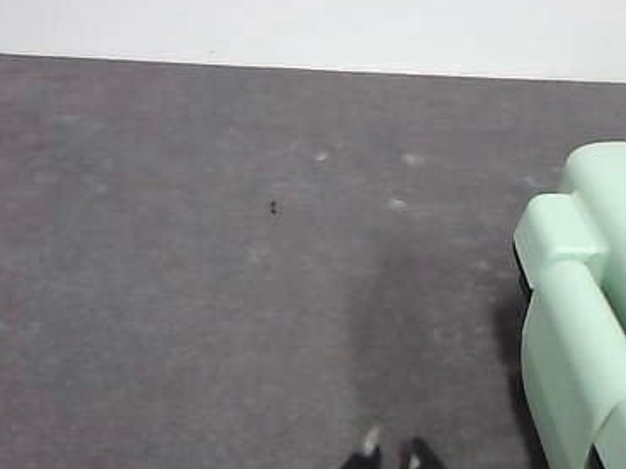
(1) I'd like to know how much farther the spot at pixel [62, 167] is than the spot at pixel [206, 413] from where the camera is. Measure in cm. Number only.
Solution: 20.0
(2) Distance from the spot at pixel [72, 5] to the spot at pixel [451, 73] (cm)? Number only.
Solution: 32.6
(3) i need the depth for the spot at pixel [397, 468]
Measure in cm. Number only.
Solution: 27.8
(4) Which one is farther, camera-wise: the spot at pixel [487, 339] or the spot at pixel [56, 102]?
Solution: spot at pixel [56, 102]
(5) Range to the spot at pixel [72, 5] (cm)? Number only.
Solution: 67.7
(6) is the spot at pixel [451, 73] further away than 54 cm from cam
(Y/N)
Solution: Y
